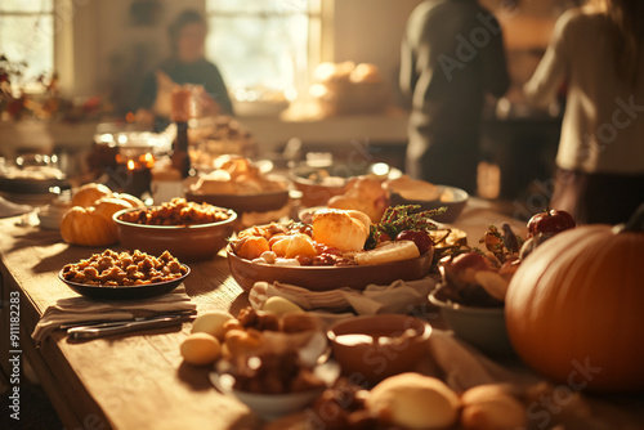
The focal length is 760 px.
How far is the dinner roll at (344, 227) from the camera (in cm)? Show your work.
Edge pixels: (312, 230), (369, 230)
Physical size across the view ~ 12.9 cm
Apparent size = 369 - 312 = 57 px
Depth = focal length * physical size / apparent size = 760 * 12.9 / 57 = 172.0 cm
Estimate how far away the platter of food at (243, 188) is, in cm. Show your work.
Edge pixels: (200, 175), (288, 200)
Physical size across the view ~ 30.1 cm
Apparent size = sqrt((288 - 200)**2 + (200 - 175)**2) = 91 px
Depth = focal length * physical size / apparent size = 760 * 30.1 / 91 = 251.4 cm
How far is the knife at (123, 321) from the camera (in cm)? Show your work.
Edge pixels: (60, 326), (196, 313)
Physical size across the view ~ 27.3 cm
Apparent size = sqrt((196 - 60)**2 + (326 - 313)**2) = 137 px
Depth = focal length * physical size / apparent size = 760 * 27.3 / 137 = 151.4 cm
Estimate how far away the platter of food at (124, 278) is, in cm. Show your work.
Edge pixels: (58, 274), (188, 274)
Physical size across the view ~ 27.9 cm
Apparent size = 188 - 58 = 130 px
Depth = focal length * physical size / apparent size = 760 * 27.9 / 130 = 163.1 cm
